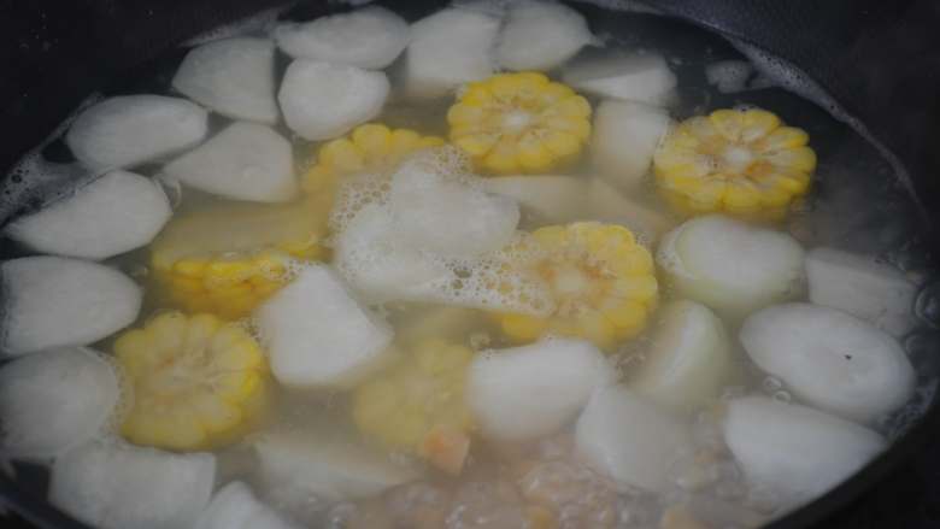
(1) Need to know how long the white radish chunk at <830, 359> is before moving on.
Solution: Probably 5.0 centimeters.
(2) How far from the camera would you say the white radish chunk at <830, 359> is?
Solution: That's 41.5 centimeters.
